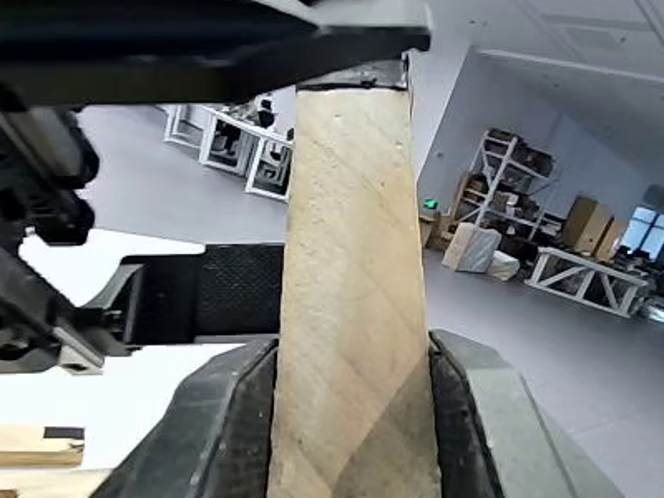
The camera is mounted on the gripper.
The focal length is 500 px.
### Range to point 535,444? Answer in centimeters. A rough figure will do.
approximately 6 cm

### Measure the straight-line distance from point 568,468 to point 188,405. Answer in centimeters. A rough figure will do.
approximately 5 cm

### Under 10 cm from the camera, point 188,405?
yes

